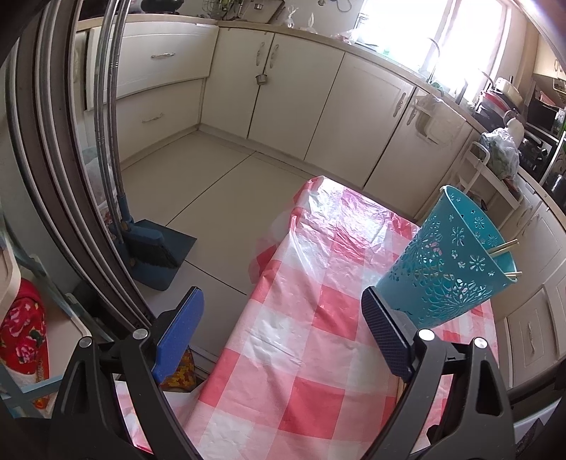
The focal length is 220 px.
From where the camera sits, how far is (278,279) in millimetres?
233

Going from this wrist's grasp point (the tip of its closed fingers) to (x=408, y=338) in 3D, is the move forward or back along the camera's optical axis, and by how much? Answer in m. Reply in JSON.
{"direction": "back", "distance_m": 0.063}

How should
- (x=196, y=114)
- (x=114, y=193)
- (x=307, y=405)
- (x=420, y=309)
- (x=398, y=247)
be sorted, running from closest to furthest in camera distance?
1. (x=307, y=405)
2. (x=420, y=309)
3. (x=398, y=247)
4. (x=114, y=193)
5. (x=196, y=114)

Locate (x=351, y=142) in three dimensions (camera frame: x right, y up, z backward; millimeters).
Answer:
(365, 452, -1026)

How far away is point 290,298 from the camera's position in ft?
0.73

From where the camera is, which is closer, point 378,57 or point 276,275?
point 276,275

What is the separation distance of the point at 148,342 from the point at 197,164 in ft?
3.71

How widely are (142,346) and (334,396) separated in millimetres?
184

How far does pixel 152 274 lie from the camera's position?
57.4 cm

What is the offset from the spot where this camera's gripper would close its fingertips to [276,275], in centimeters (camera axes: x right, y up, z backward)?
(-0.6, -1.5, -10.4)

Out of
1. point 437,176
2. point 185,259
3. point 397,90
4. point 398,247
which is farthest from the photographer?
point 437,176

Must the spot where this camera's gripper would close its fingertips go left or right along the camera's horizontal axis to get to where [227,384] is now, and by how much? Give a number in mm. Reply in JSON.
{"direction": "left", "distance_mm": 45}

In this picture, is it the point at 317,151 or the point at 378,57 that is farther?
the point at 317,151

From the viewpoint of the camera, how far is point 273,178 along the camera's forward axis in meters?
1.14

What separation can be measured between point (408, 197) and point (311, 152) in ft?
1.98

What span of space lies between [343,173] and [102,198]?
1124 millimetres

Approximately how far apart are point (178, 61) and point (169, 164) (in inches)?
21.66

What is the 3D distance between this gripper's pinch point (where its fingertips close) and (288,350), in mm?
95

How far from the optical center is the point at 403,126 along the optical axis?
855 millimetres

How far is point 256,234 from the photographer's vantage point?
85.2cm

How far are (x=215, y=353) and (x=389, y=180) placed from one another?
1.13 m

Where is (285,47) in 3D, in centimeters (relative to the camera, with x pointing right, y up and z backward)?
(1.9, 90.8, -80.0)

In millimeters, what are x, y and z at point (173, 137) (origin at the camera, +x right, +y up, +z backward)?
(-648, 557, -1109)

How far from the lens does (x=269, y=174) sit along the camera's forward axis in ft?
3.76

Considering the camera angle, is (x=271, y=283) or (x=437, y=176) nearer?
(x=271, y=283)

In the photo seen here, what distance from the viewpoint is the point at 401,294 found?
0.21 meters

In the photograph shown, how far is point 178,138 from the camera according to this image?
3.833 feet
